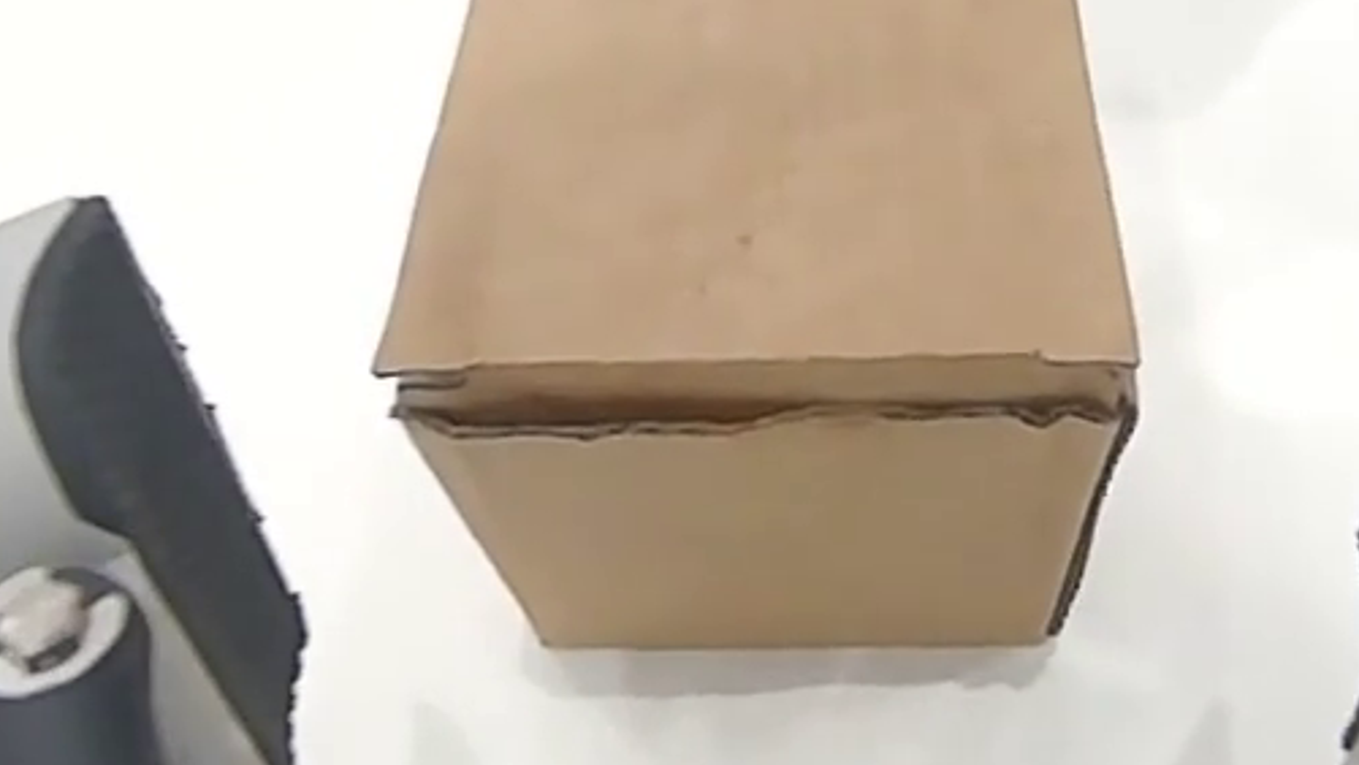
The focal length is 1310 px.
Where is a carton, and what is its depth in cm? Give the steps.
Location: (769, 264)
Edges: (396, 283), (1125, 271)
Apparent size = sqrt((1125 - 396)^2 + (283 - 271)^2) = 729 px
Actual size ≈ 7.9 cm
Depth = focal length * actual size / apparent size = 1310 * 7.9 / 729 = 14.2 cm
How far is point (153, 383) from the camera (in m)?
0.097
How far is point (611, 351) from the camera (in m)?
0.137
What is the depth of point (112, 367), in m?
0.092
